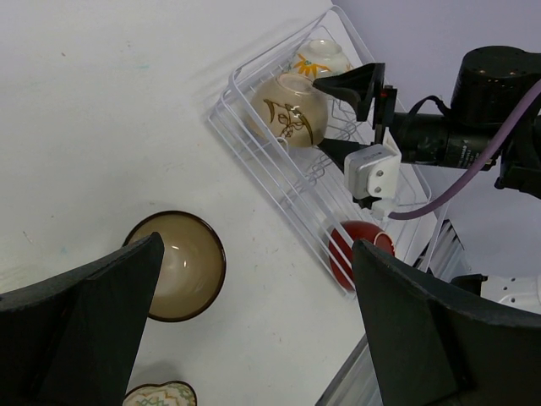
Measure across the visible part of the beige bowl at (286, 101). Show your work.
Actual size ~ 10.7 cm
Opposite edges: (271, 78), (319, 142)
Size in pixels = sqrt((319 - 271)**2 + (142 - 78)**2) = 80 px
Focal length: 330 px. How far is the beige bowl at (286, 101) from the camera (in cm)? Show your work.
Distance = focal length * actual size / size in pixels = 330 * 10.7 / 80 = 44.1 cm
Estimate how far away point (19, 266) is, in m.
0.307
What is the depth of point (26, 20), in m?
0.357
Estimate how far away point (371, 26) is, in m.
0.746
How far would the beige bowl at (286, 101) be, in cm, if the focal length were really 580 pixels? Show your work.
Distance = focal length * actual size / size in pixels = 580 * 10.7 / 80 = 77.6 cm
